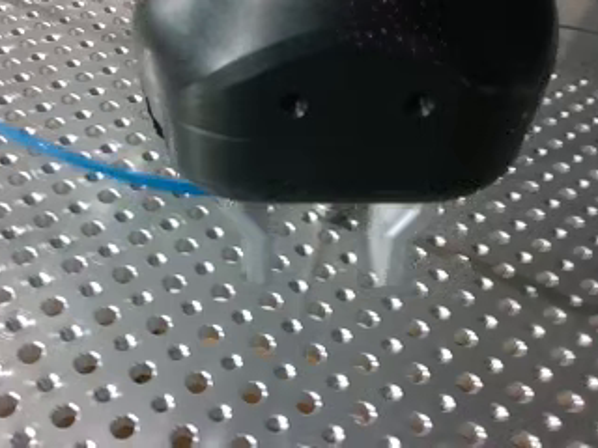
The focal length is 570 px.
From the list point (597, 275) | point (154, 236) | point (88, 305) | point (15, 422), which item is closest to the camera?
point (15, 422)

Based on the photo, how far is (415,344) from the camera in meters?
0.23

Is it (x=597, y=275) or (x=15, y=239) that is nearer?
(x=15, y=239)

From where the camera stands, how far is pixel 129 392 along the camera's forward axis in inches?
7.73

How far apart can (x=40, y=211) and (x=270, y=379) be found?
0.12m

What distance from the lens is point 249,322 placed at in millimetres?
221

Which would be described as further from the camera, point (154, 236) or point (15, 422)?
point (154, 236)

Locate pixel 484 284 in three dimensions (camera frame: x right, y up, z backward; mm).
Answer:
(82, -27, -252)

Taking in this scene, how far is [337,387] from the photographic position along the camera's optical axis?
0.21 meters

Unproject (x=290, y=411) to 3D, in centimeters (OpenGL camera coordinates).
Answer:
(-0.3, -6.7, -20.0)

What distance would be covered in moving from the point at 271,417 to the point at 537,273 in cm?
14.0

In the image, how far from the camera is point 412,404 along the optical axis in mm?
209

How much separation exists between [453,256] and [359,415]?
9.1 centimetres

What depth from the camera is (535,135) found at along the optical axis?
327mm

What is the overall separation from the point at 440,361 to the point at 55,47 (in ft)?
0.86

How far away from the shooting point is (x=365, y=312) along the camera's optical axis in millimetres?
234

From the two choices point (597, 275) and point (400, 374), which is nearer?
point (400, 374)

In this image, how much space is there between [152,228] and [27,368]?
7.5 centimetres

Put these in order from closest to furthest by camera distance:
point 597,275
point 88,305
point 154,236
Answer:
1. point 88,305
2. point 154,236
3. point 597,275

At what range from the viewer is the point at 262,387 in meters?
0.20

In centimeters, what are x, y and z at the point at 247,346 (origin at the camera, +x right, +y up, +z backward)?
(-2.0, -4.7, -21.4)

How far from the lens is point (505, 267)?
0.26 m

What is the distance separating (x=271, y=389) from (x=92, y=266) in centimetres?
8.8
